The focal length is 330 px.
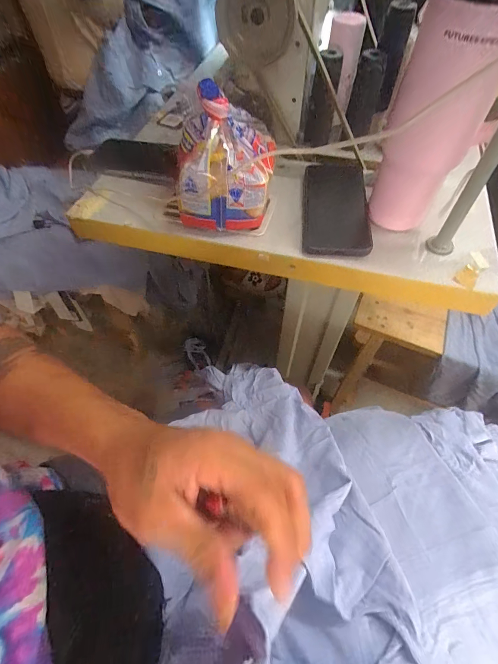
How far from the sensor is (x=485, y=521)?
0.346 m

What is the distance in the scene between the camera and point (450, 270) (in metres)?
0.380

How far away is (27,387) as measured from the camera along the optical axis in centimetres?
28.6

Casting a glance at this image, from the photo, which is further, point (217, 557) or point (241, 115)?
point (241, 115)

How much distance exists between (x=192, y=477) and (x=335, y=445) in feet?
0.922

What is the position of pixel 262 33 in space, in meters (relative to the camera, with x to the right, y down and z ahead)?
(0.015, -0.331, 0.368)

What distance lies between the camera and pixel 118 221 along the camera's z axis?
42.0 centimetres

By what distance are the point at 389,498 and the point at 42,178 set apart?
36.15 inches

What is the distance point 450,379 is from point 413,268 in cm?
39.5

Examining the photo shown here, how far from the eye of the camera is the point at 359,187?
1.459 ft

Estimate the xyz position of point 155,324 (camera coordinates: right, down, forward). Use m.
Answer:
(-0.288, -0.025, 1.026)

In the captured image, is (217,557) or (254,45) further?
(254,45)

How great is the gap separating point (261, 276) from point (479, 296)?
2.588ft

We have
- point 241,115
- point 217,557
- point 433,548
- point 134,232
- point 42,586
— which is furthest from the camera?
point 134,232

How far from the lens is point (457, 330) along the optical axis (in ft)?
2.164

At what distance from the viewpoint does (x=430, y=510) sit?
1.197 feet

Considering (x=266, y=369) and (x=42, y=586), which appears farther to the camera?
(x=266, y=369)

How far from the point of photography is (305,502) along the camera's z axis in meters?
0.193

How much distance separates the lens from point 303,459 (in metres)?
0.423

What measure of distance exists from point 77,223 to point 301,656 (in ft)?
1.723

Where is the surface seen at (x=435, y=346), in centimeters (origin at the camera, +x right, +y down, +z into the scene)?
(36.4, 2.9, 64.9)

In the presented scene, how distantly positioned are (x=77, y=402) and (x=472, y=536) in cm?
40.2

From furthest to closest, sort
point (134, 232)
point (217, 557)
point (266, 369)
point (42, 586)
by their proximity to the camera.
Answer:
point (266, 369) > point (134, 232) > point (42, 586) > point (217, 557)
